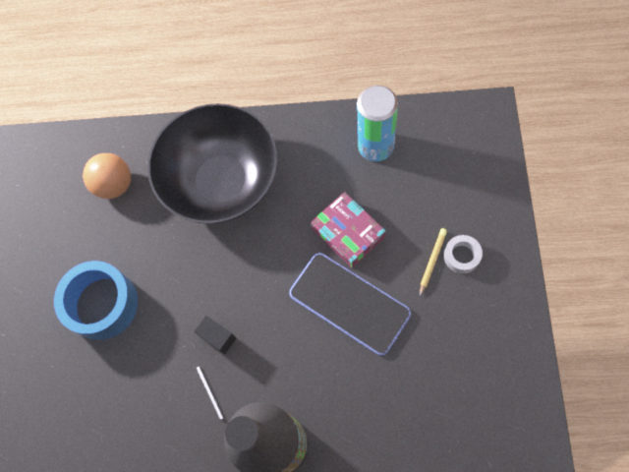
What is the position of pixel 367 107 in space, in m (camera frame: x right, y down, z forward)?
(0.069, -0.168, 0.906)

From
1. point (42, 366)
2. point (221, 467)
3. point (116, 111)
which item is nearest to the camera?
point (221, 467)

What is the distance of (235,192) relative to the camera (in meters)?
1.02

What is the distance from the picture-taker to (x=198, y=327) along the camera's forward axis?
925 millimetres

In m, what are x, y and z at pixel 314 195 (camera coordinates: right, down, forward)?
(0.001, -0.060, 1.017)

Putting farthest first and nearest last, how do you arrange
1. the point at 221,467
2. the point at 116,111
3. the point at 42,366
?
the point at 116,111 → the point at 42,366 → the point at 221,467

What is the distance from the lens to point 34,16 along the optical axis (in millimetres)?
2025

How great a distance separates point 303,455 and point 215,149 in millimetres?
465

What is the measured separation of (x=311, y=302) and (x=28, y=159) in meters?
0.50

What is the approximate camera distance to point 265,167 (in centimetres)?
100.9

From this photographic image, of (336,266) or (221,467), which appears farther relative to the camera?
(336,266)

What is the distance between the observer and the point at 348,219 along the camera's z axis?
97.0 cm

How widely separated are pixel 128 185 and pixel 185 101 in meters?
0.94

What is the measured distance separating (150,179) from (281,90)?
979 mm

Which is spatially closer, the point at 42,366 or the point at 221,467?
the point at 221,467

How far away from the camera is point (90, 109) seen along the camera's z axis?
1.91 m

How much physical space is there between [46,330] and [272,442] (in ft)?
1.48

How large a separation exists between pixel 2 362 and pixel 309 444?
444 millimetres

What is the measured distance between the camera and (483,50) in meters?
1.89

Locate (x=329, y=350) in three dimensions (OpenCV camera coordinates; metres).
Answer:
(0.021, 0.156, 0.942)

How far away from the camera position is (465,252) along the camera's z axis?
3.193ft

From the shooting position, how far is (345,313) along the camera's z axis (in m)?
0.95

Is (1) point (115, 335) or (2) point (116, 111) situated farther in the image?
(2) point (116, 111)
